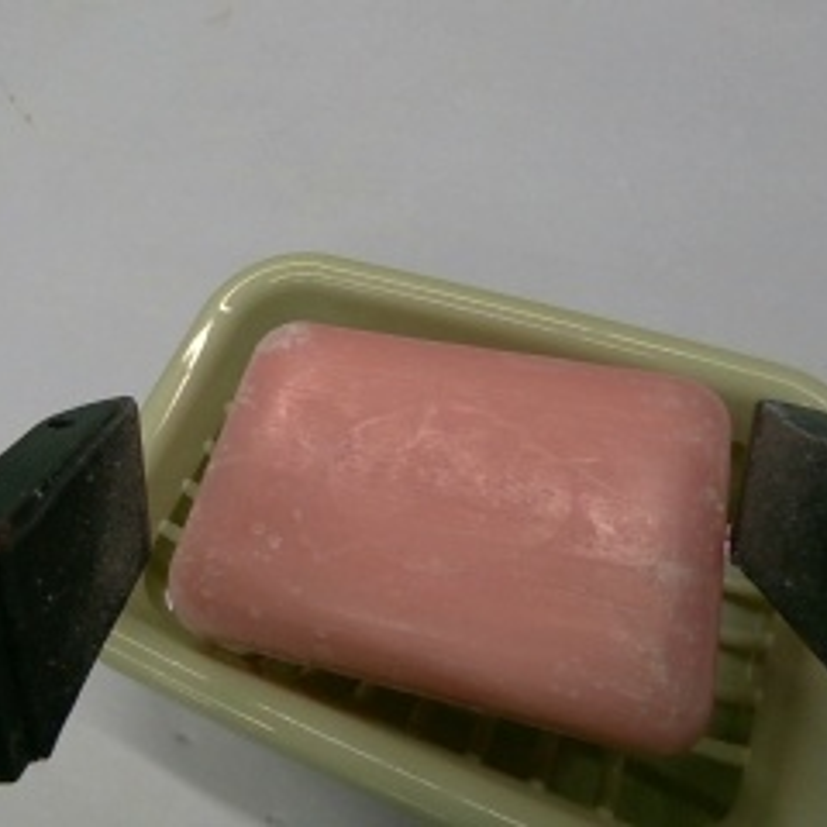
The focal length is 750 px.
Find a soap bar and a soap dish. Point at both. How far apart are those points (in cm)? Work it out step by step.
Soap bar: at (453, 539), depth ≈ 10.3 cm
Soap dish: at (466, 766), depth ≈ 10.3 cm
Difference across the image ≈ 3.1 cm
Depth difference = 10.3 - 10.3 = 0.0 cm
Distance = √(difference across the image² + depth difference²) = √(3.1² + 0.0²) = 3.1 cm
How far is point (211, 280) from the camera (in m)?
0.19
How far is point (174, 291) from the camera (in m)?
0.19
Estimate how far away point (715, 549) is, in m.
0.10
